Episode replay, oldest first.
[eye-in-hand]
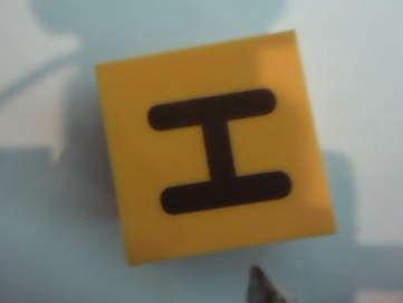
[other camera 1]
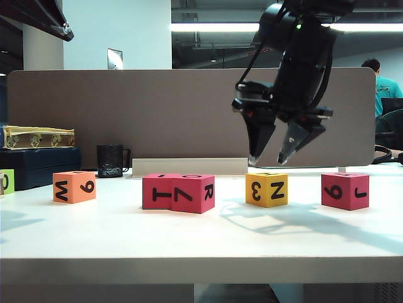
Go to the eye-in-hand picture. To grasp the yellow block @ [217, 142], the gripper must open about 0.049 metres.
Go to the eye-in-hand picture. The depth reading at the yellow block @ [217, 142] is 0.121 metres.
